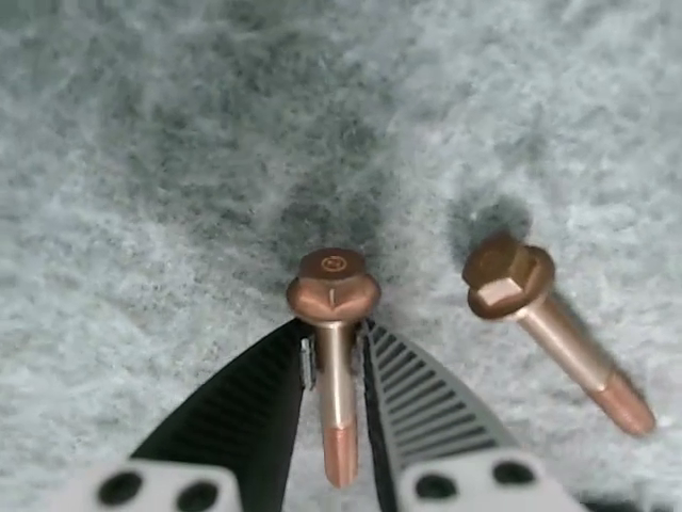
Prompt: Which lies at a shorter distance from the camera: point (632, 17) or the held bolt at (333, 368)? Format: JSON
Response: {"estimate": "point (632, 17)"}

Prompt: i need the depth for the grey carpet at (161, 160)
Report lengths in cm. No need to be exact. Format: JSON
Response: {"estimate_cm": 11}

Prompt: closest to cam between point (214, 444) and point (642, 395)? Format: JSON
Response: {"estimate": "point (214, 444)"}

